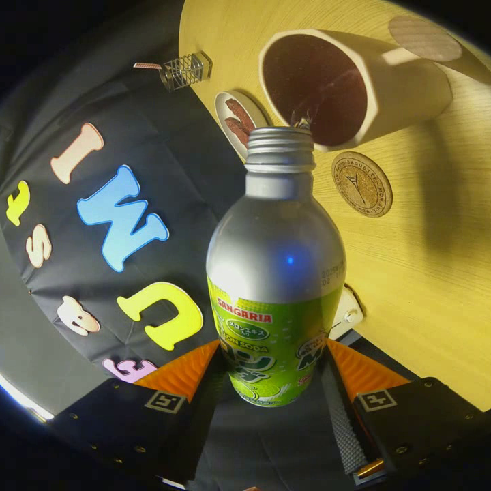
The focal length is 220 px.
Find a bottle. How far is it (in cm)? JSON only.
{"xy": [277, 253], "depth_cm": 7.8}
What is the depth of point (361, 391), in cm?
7.8
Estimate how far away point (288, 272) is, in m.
0.078
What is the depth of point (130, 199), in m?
0.636
